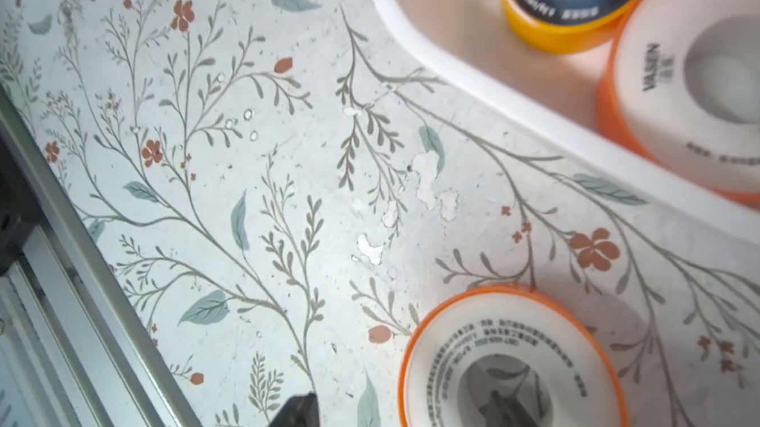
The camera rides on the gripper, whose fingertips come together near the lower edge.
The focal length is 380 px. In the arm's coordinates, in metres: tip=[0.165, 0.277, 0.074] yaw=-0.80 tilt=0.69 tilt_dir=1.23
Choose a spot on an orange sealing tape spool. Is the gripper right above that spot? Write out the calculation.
Orange sealing tape spool: pixel (501, 340)
Spot straight below the gripper: (440, 379)
Error right in the picture ≈ 0.020 m
Error up in the picture ≈ 0.014 m
Picture right, in the arm's axes = (cos(yaw), sin(yaw)) = (cos(-0.80), sin(-0.80)) = (0.697, -0.717)
Picture up, in the arm's axes = (-sin(yaw), cos(yaw)) = (0.717, 0.697)
Move = error right × picture right + error up × picture up = 0.020 × (0.697, -0.717) + 0.014 × (0.717, 0.697) = (0.024, -0.005) m
Target = tip + move = (0.165, 0.277) + (0.024, -0.005) = (0.189, 0.272) m
Distance to move = √(0.024² + (-0.005)²) = 0.025 m
Lined up (within 0.02 m)? 0.025 ≥ 0.02, so no
